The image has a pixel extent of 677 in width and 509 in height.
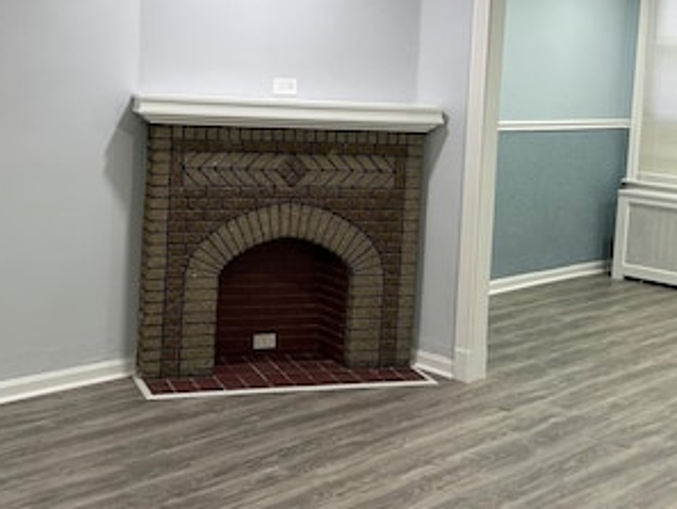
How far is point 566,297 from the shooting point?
730cm

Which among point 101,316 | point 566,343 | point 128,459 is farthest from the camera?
point 566,343

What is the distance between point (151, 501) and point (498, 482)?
4.16ft

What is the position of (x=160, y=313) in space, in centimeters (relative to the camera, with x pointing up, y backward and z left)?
(-27, -499, 81)

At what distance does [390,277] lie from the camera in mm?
5412

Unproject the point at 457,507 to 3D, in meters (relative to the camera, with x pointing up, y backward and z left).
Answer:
(-0.86, -3.87, -0.40)

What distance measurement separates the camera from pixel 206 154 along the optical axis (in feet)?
16.1

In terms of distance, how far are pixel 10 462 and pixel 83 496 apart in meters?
0.42

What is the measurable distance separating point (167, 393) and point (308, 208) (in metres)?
1.08

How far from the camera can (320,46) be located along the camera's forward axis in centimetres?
518

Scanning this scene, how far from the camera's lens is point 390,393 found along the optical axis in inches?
202

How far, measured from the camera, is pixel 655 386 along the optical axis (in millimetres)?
5445

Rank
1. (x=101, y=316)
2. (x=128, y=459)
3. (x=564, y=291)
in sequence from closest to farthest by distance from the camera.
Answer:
(x=128, y=459) → (x=101, y=316) → (x=564, y=291)

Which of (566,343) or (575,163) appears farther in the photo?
(575,163)

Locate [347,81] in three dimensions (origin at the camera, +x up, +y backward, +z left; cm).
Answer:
(85, -527, -4)

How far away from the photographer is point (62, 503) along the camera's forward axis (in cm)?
369

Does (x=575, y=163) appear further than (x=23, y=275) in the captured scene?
Yes

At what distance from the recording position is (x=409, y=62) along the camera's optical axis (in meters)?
5.38

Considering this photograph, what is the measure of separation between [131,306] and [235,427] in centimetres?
87

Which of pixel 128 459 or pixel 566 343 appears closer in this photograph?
pixel 128 459

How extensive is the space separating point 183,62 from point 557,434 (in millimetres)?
2306

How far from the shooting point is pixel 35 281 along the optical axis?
15.2ft

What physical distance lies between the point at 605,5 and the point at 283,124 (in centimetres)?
370
